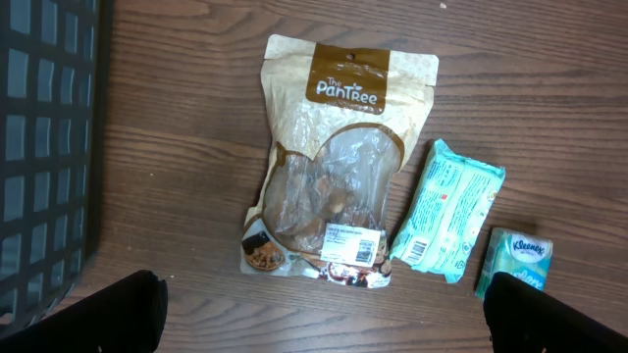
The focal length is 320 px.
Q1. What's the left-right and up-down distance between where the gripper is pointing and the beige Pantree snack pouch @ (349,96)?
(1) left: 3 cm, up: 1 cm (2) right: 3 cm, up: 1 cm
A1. 2

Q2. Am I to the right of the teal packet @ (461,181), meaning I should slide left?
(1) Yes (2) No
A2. 2

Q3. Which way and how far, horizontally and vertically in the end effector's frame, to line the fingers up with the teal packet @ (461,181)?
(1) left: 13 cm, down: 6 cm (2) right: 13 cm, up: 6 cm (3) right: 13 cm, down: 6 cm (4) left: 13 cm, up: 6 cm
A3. 3

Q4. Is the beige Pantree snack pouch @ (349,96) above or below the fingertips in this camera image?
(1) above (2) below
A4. 1

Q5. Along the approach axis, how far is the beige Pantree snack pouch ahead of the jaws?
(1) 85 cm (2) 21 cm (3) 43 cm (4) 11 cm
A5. 2

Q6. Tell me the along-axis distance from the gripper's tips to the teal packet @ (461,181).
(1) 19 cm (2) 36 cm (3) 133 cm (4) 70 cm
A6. 1

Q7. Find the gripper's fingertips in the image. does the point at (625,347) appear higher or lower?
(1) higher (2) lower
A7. 2

